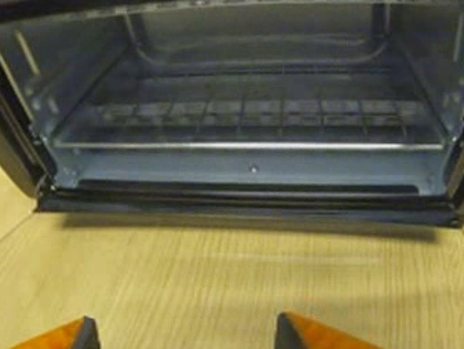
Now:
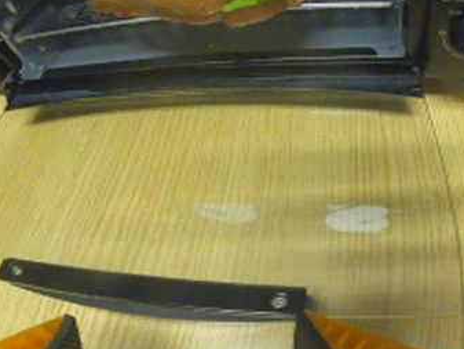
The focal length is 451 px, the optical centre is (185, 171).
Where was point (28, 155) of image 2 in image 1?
[59, 264]
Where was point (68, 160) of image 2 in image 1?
[100, 274]
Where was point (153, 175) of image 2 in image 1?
[192, 299]
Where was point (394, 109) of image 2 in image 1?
[425, 240]
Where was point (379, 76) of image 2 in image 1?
[417, 212]
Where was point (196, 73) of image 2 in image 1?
[241, 199]
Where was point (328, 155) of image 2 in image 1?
[366, 286]
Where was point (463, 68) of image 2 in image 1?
out of view
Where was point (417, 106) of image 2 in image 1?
[445, 237]
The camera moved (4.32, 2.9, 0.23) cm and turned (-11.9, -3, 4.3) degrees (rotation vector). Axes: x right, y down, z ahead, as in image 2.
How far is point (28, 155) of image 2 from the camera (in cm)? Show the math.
In image 1: (59, 264)
Lens distortion: too large to triangulate
Estimated depth ≈ 32.3 cm
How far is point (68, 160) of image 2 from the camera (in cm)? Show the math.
In image 1: (100, 274)
Lens distortion: too large to triangulate
Estimated depth ≈ 30.6 cm
